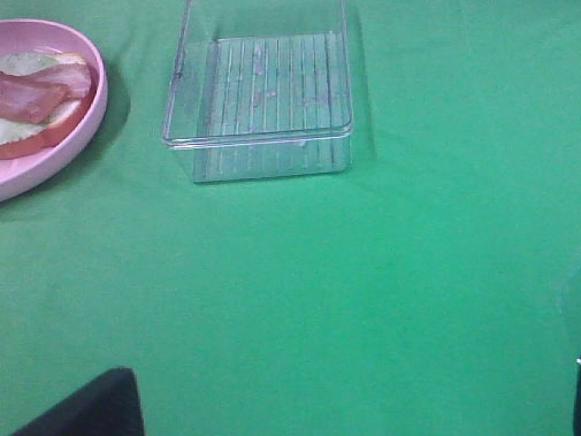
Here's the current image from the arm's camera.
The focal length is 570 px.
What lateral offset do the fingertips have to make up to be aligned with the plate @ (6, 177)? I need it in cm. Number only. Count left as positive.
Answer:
23.3
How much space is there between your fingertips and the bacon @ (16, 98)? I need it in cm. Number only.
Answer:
44.6
